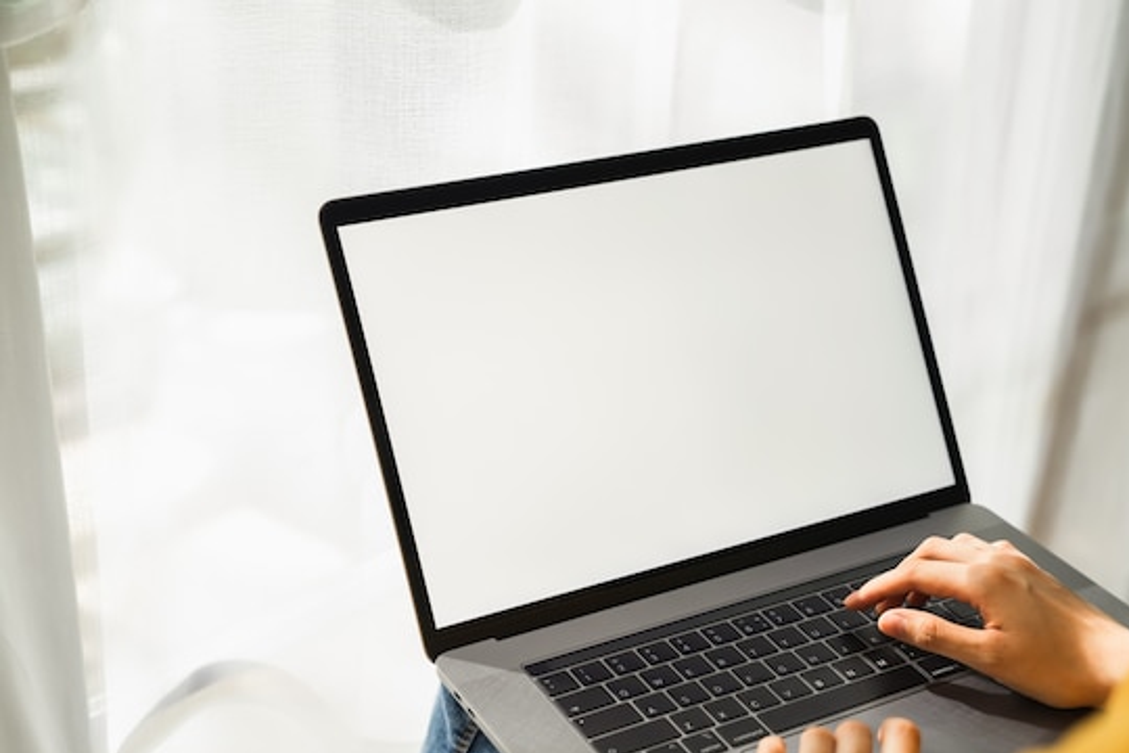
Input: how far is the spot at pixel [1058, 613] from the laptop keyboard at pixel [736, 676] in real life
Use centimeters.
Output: Straight-line distance, the laptop keyboard at pixel [736, 676] to the spot at pixel [1058, 613]: 18.0 cm.
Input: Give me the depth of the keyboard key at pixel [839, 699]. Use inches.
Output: The depth of the keyboard key at pixel [839, 699] is 48.5 in.
